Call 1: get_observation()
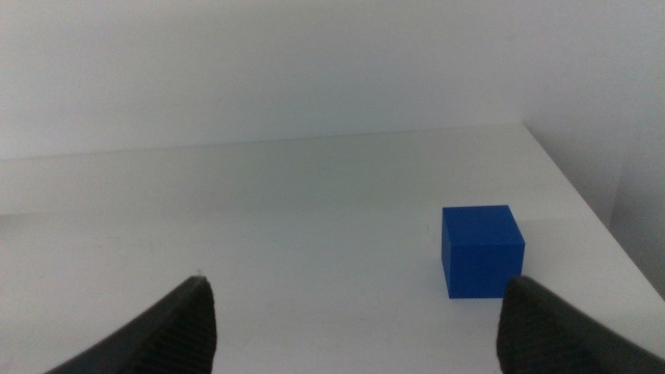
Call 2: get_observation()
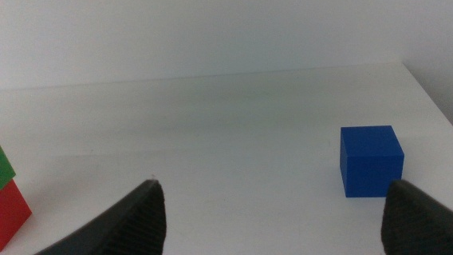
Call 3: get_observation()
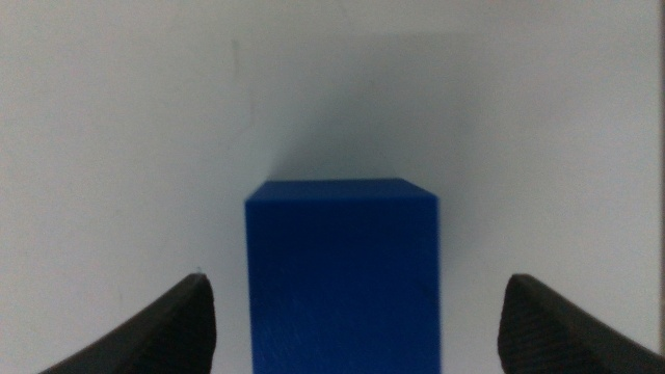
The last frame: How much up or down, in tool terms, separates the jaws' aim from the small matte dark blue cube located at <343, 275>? Up: 0.012 metres.
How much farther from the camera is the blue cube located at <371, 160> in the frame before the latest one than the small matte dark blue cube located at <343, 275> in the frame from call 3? 0.212 metres.
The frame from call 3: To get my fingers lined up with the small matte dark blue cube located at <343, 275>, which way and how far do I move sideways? Left: 0.003 metres.
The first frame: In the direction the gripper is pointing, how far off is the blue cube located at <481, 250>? 0.192 metres.
